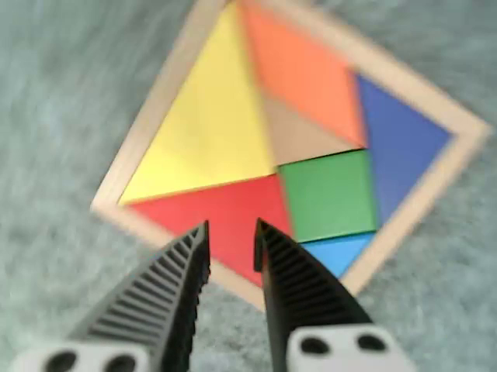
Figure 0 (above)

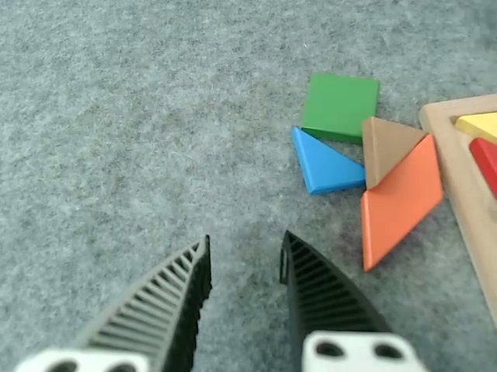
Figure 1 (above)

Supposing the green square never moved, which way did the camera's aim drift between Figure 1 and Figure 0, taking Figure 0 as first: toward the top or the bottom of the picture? The bottom.
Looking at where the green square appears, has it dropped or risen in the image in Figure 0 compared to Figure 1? Dropped.
